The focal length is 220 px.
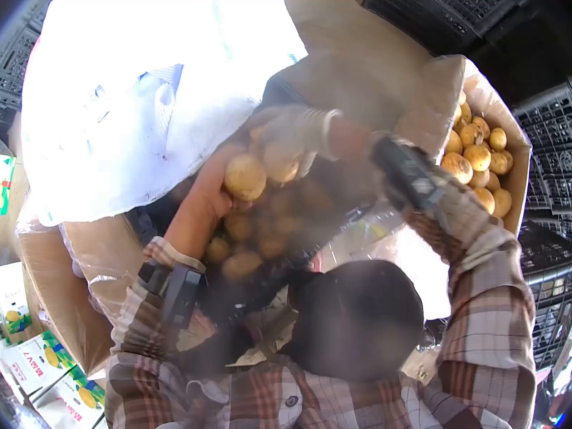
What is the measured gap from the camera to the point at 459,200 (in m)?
0.164

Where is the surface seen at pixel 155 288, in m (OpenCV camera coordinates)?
(-0.148, 0.082, 0.208)

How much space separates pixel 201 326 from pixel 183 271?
51.6cm

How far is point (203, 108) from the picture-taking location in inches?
11.63

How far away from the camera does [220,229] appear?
48.2cm

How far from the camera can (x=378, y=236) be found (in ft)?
1.010

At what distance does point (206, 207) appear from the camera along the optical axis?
0.898 feet

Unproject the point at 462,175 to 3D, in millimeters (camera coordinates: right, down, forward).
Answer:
(333, -80, 311)

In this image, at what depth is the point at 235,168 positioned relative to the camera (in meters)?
0.290

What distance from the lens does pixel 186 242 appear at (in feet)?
0.817

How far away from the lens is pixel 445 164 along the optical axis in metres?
0.335

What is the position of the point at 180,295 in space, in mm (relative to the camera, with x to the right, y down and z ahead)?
(-106, 81, 193)

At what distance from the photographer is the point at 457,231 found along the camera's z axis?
16.2 cm

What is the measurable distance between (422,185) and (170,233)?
277 millimetres
